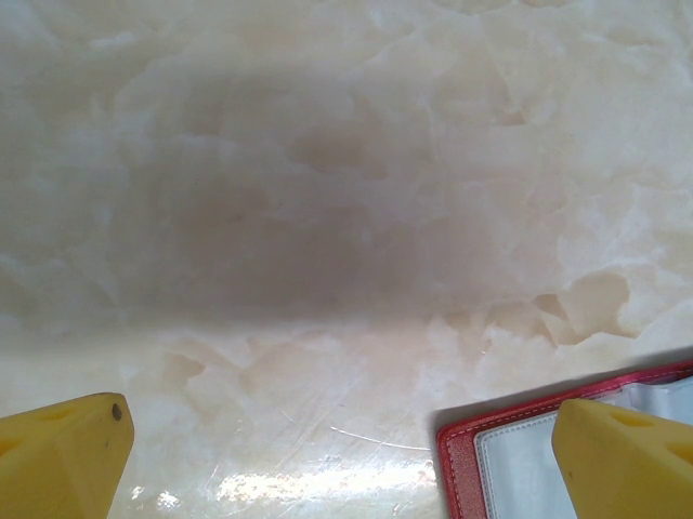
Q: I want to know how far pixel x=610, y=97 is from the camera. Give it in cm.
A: Maybe 16.1 cm.
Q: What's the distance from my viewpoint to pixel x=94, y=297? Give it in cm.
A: Maybe 13.7 cm.
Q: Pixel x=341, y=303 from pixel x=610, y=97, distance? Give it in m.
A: Best guess: 0.129 m.
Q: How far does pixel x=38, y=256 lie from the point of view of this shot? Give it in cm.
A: Pixel x=38, y=256 sits about 13.4 cm away.
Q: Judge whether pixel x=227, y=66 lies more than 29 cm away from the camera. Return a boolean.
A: False
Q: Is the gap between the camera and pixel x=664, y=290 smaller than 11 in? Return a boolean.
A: True
